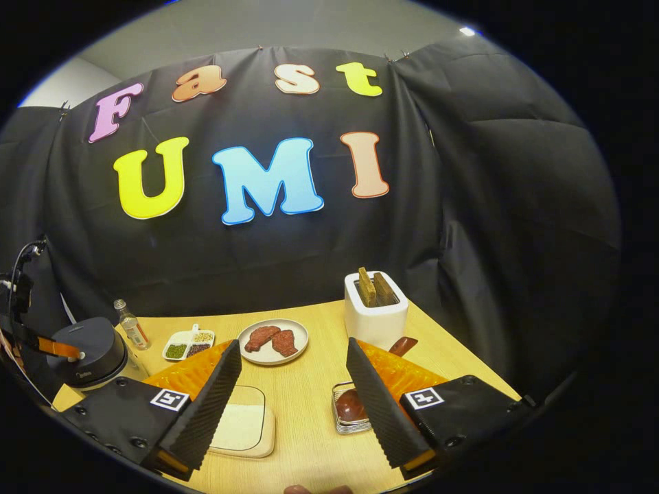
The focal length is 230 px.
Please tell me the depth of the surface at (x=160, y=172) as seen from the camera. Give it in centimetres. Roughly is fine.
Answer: ~56 cm.
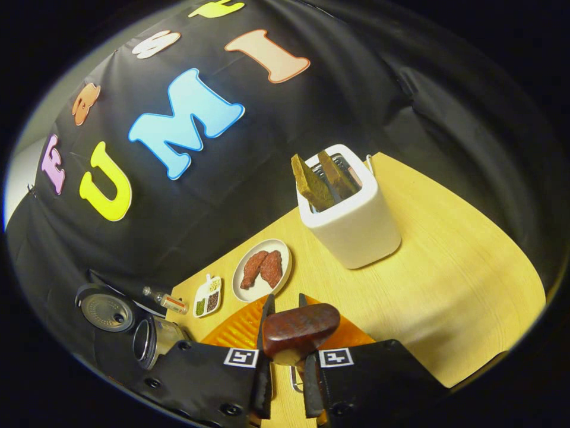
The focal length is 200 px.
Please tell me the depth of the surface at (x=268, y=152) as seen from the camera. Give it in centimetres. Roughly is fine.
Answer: ~55 cm.
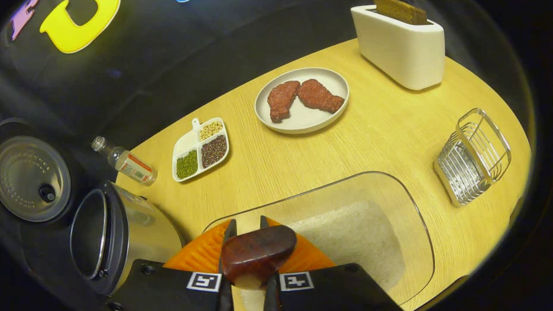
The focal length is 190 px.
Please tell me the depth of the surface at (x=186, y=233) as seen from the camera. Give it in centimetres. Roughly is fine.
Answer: ~30 cm.
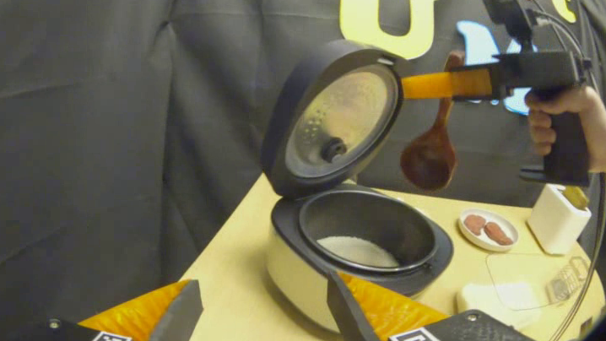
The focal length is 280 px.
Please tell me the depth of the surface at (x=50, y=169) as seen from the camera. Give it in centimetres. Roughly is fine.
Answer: ~43 cm.
